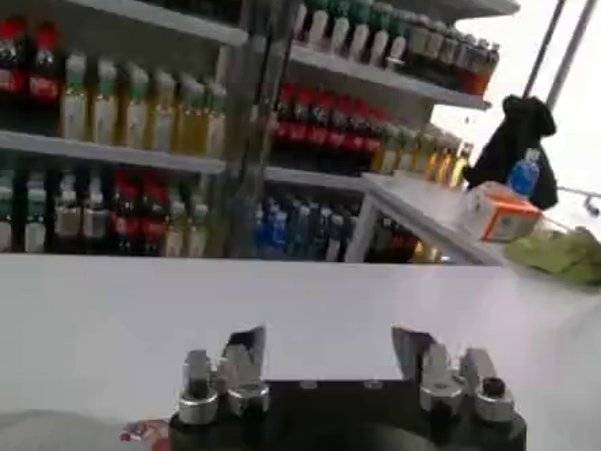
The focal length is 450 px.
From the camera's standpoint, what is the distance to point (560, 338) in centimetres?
62.3

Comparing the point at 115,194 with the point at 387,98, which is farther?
the point at 387,98

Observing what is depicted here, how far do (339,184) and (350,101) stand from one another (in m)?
0.323

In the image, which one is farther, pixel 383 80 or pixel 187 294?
pixel 383 80

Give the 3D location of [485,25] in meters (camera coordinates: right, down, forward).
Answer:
(0.844, -0.916, 2.038)

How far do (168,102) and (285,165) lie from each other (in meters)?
0.390

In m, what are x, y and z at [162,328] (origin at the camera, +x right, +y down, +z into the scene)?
(-0.131, 0.097, 0.424)

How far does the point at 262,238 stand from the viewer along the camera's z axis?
1456mm

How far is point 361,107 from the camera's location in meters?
1.530

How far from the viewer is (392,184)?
4.219ft

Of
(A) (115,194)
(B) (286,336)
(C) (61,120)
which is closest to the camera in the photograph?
(B) (286,336)

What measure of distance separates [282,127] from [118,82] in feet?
1.537

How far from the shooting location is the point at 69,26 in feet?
4.364

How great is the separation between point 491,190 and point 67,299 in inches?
36.79

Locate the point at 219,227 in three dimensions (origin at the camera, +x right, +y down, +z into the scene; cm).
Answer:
(-24.9, 0.7, 137.4)

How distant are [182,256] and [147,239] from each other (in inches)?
4.62

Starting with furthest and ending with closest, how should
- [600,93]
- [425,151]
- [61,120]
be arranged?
[600,93] > [425,151] > [61,120]

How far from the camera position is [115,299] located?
1.467 ft

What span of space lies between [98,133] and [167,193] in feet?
0.853

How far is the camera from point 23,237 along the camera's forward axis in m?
1.191

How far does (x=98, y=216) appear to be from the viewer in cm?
122.1

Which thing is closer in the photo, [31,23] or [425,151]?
[31,23]

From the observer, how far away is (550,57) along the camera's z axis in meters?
2.494
